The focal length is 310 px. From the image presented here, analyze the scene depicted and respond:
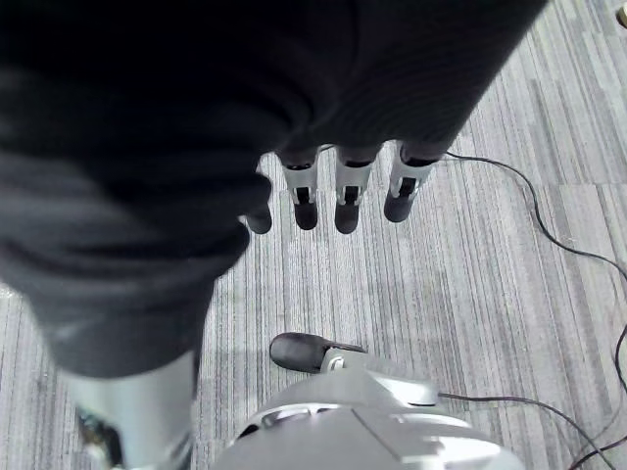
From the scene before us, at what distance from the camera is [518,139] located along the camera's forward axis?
2.226ft

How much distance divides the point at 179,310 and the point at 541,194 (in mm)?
800

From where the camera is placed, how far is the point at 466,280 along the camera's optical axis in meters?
0.60

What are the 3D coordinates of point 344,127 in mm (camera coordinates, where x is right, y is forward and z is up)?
(13, 87, 34)

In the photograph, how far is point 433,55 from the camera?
0.07 m

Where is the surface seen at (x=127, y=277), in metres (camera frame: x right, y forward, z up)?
(-0.033, 0.061, -0.005)

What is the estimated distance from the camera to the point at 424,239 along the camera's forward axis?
24.47 inches

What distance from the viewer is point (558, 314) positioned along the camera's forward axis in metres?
0.59

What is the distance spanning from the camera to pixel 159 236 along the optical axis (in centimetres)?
6.0

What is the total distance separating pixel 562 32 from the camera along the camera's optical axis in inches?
29.31

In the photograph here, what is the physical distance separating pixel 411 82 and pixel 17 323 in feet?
2.39

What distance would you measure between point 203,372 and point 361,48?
590mm

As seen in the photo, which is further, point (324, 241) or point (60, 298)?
point (324, 241)

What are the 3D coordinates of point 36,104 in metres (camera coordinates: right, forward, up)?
(-0.036, 0.043, 0.020)

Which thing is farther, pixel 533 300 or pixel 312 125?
pixel 533 300

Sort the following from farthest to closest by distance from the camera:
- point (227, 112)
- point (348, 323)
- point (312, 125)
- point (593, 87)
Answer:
1. point (593, 87)
2. point (348, 323)
3. point (312, 125)
4. point (227, 112)

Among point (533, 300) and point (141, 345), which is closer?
point (141, 345)

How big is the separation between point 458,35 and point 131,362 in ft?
0.32

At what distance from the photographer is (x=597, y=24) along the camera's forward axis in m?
0.75

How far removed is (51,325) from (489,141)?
810mm

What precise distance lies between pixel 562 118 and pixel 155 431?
940 mm

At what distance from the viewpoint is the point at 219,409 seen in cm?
54.9

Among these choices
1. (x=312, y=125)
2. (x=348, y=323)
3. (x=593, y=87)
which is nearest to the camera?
(x=312, y=125)
